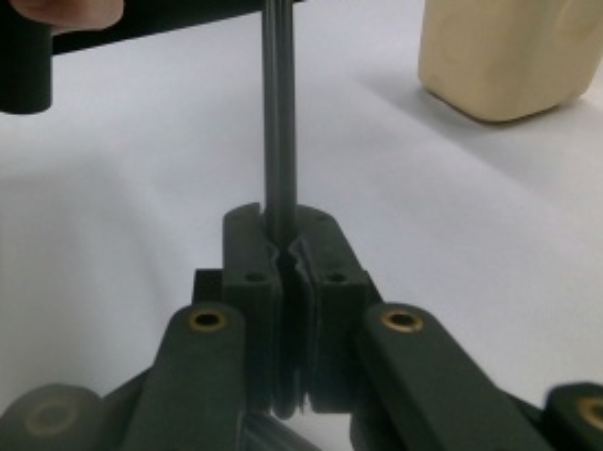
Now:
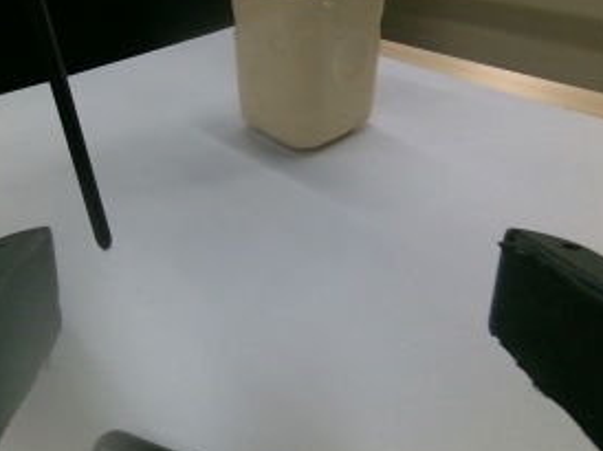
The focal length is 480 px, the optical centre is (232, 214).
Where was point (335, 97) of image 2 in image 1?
[549, 61]
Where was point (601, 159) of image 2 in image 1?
out of view
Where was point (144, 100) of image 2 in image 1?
[304, 51]
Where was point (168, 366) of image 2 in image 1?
hidden
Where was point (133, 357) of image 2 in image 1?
hidden
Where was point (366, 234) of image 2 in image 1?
[573, 236]
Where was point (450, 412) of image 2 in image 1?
out of view
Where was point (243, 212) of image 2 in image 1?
[412, 188]
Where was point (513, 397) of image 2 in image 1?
out of view
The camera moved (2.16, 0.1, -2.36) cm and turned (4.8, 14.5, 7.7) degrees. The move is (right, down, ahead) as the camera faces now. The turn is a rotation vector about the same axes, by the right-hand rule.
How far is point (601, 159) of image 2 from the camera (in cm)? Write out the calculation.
Same point in image 1: out of view, so can't triangulate
Depth ≈ 30.6 cm
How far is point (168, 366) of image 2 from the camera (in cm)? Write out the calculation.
Same point in image 1: hidden, so can't triangulate
Depth ≈ 20.9 cm
